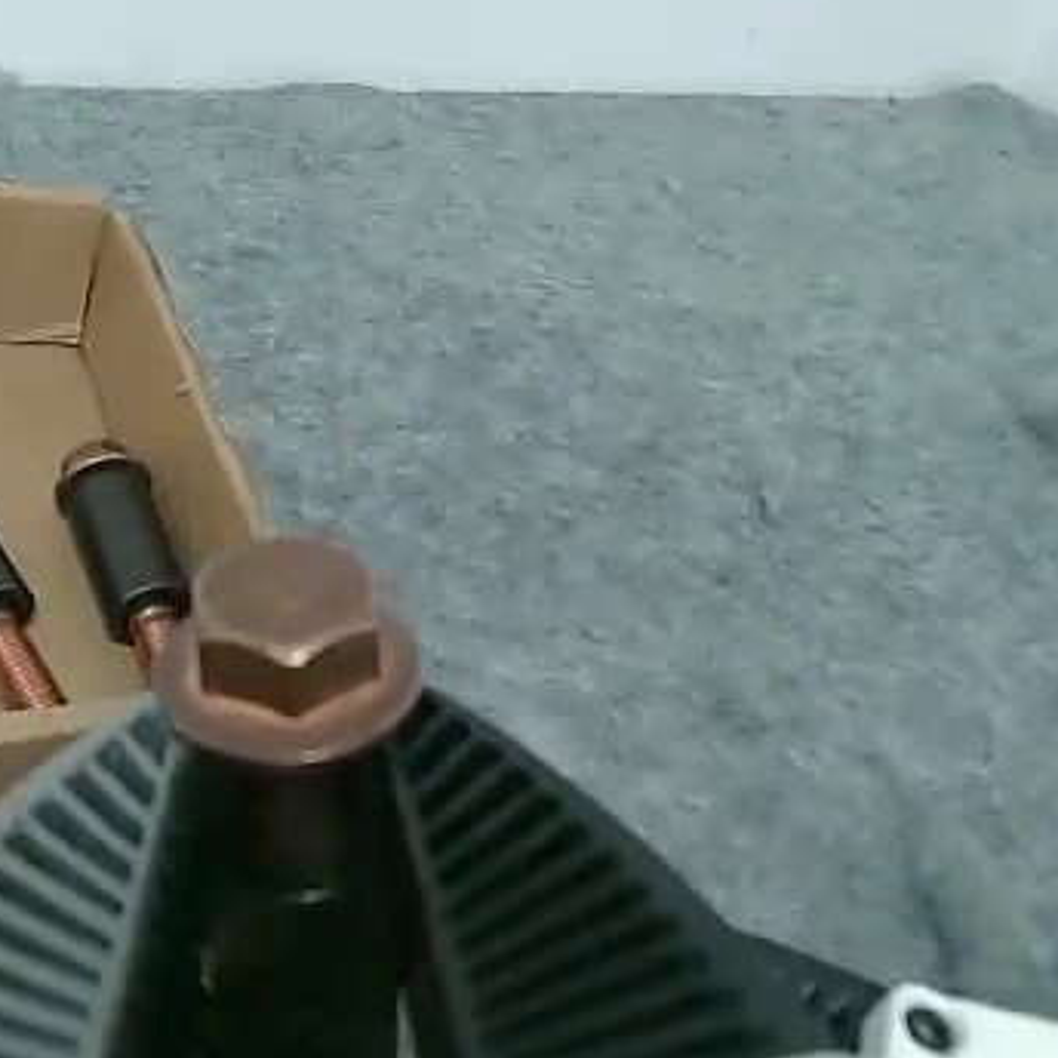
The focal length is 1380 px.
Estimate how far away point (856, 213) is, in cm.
55.2
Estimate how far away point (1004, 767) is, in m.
0.350
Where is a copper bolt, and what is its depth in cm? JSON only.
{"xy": [281, 650], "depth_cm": 10.7}
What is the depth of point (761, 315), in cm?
48.1
